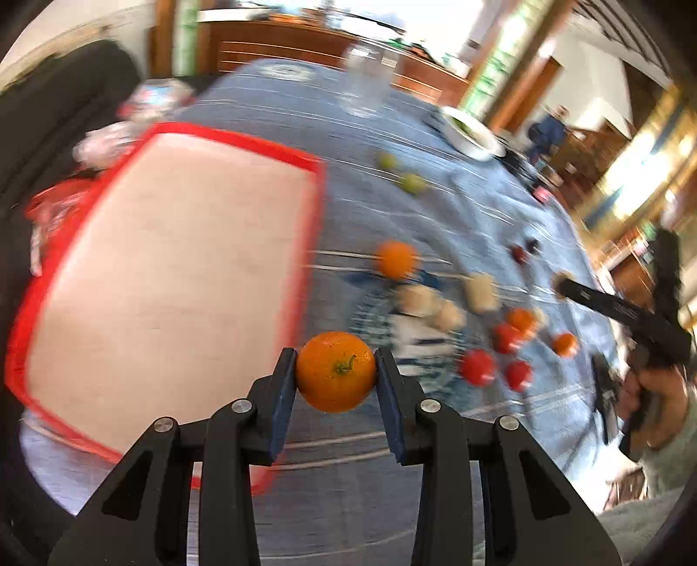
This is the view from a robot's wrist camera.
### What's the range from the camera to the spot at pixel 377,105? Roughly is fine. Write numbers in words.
forty-one centimetres

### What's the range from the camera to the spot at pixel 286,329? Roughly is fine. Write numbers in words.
nineteen centimetres

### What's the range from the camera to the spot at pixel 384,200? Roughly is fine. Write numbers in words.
thirty centimetres

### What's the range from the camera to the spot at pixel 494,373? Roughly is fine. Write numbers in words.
twenty-two centimetres

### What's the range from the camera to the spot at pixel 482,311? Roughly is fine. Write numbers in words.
twenty-five centimetres

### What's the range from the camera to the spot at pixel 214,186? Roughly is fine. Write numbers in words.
twenty-four centimetres

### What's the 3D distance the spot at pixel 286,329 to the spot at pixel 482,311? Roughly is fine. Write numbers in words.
twenty centimetres

